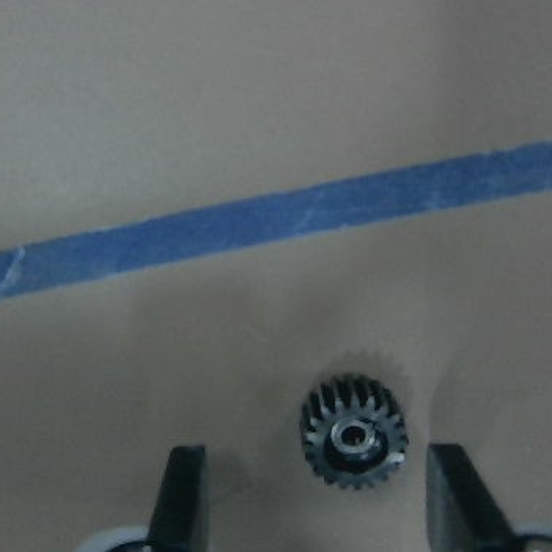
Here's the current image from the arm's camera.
Width-wise, the small black toothed bearing gear comes in at 0.02 m.
In this image, the depth of the small black toothed bearing gear is roughly 0.16 m.
